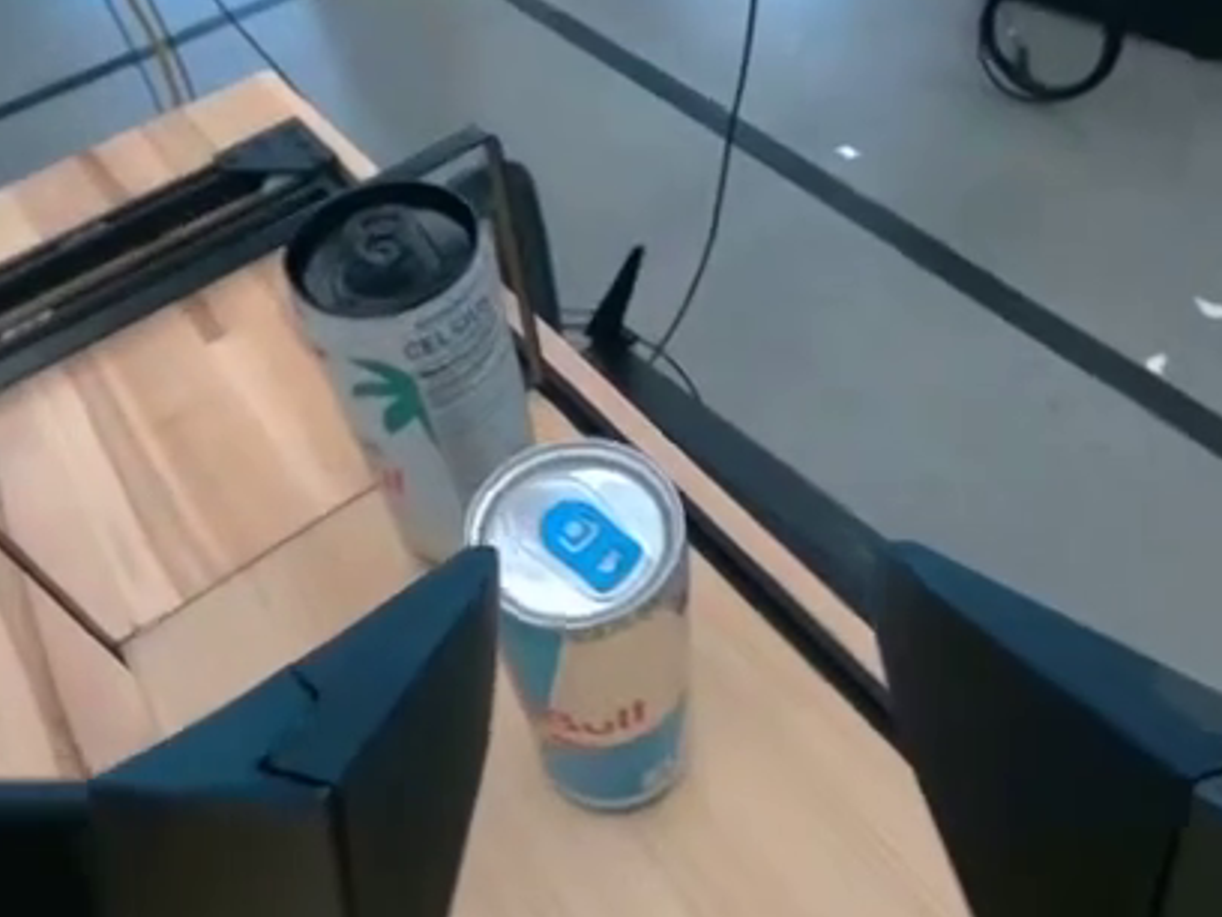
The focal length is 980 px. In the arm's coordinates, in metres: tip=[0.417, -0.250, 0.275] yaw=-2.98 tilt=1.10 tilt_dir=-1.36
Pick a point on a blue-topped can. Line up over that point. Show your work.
Blue-topped can: at (588, 615)
Going straight down, the gripper lands: below the picture
Gap right in the picture: about -0.024 m
Gap up in the picture: about 0.053 m
Picture right, in the arm's axes = (cos(yaw), sin(yaw)) = (cos(-2.98), sin(-2.98)) = (-0.987, -0.161)
Picture up, in the arm's axes = (-sin(yaw), cos(yaw)) = (0.161, -0.987)
Move = gap right * picture right + gap up * picture up = -0.024 * (-0.987, -0.161) + 0.053 * (0.161, -0.987) = (0.032, -0.048) m
Goal = tip + move = (0.417, -0.250) + (0.032, -0.048) = (0.449, -0.298) m
Length of the move = sqrt(0.032^2 + (-0.048)^2) = 0.058 m
Already lined up (within 0.02 m)? 0.058 >= 0.02, so no
